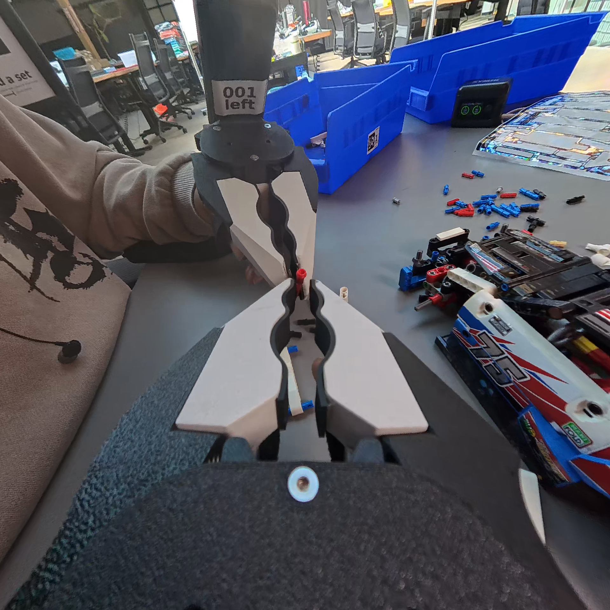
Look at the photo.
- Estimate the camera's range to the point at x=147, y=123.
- That's 409.1 cm.
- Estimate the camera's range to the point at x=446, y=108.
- That's 48.4 cm.
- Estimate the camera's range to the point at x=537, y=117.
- That's 38.2 cm.
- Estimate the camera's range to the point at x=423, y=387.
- That's 7.4 cm.
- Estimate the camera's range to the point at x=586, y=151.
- That's 31.7 cm.
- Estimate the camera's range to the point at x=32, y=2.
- That's 382.5 cm.
